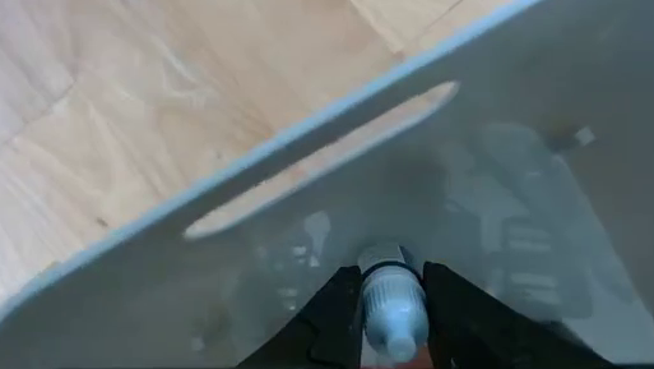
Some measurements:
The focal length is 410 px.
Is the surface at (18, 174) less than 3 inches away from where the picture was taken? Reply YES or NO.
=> NO
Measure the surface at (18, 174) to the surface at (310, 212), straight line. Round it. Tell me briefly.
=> They're about 4 inches apart.
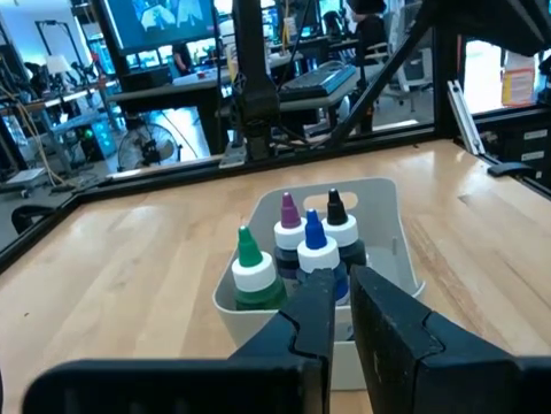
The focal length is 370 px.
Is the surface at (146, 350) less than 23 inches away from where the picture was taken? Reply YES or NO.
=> YES
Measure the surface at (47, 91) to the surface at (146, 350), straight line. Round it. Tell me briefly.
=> They're about 185 inches apart.
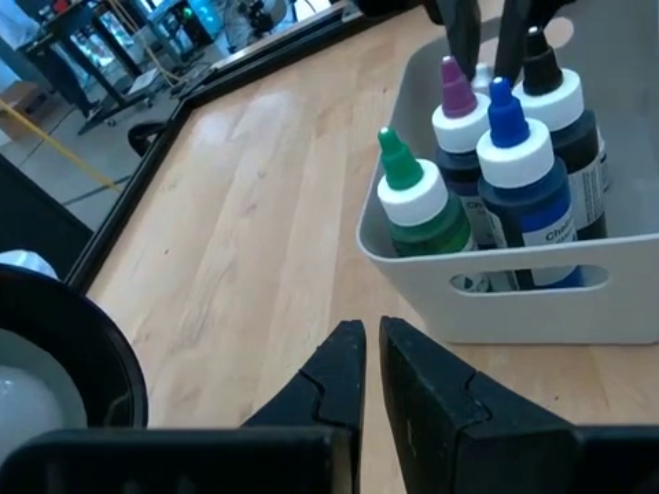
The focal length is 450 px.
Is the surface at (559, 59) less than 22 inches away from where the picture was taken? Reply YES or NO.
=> YES
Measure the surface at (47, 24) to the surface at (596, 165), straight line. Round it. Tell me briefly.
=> They're about 179 inches apart.
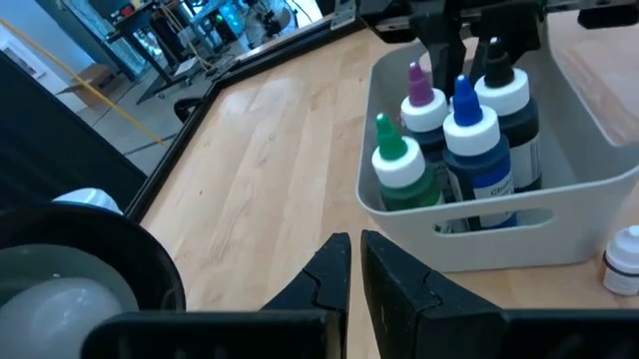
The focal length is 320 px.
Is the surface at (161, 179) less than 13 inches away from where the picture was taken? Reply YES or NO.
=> NO
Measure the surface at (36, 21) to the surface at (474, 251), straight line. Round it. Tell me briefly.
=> They're about 230 inches apart.
